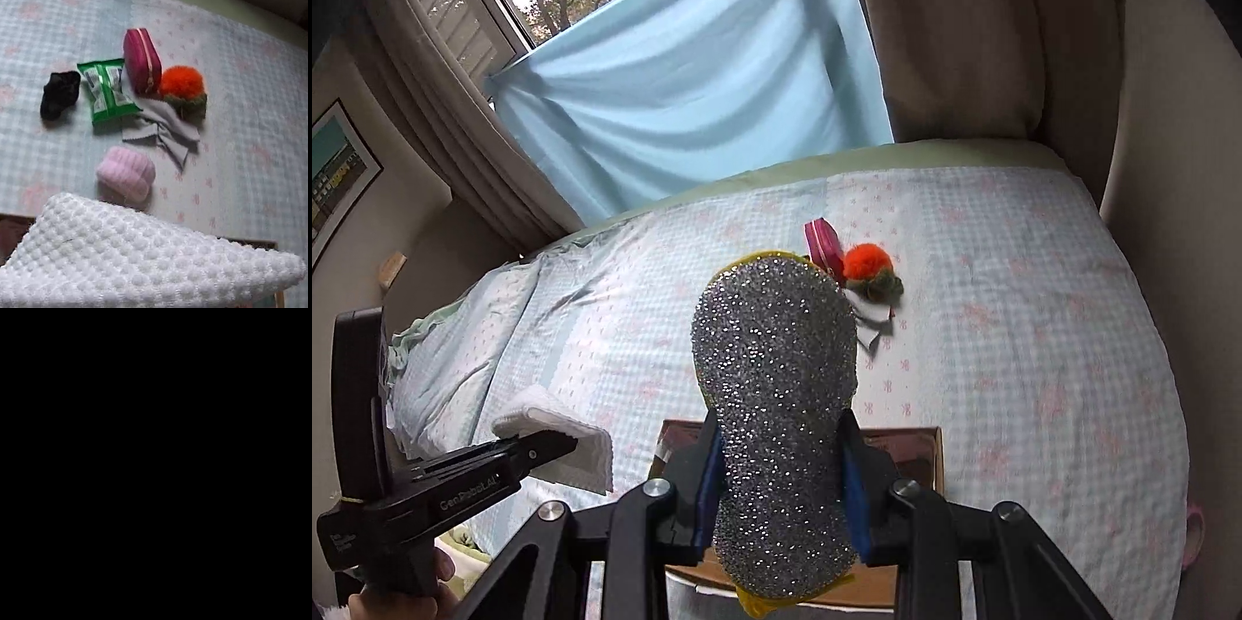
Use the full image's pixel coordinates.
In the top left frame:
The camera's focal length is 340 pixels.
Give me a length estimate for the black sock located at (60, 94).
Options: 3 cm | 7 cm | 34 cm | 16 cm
7 cm
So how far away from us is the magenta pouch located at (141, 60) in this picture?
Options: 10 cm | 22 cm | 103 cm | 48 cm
48 cm
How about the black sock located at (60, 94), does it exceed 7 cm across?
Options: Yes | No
No
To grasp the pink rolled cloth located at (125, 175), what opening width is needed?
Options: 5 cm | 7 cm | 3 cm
7 cm
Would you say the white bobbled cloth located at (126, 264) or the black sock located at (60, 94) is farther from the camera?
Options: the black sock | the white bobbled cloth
the black sock
